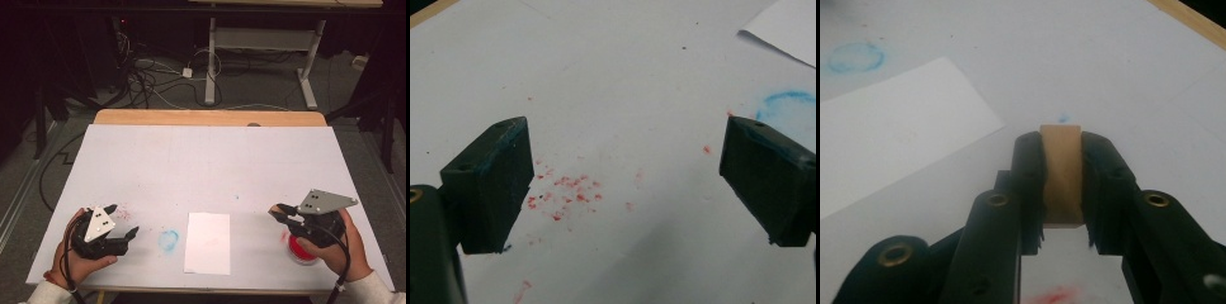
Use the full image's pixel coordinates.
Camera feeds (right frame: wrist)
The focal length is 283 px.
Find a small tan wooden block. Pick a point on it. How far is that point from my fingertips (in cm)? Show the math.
Where the fingertips would meet: pixel (1059, 164), depth ≈ 11.2 cm
Small tan wooden block: pixel (1062, 170), depth ≈ 9.7 cm
Ahead = object depth - fingertip depth = 9.7 - 11.2 = -1.5 cm
Right of the fingertips ≈ 0.0 cm
Down from the fingertips ≈ 0.1 cm
Distance = √(ahead² + right² + down²) = √((-1.5)² + 0.0² + 0.1²) = 1.5 cm
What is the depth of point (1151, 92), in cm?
30.2
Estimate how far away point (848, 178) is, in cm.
20.3
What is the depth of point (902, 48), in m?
0.287
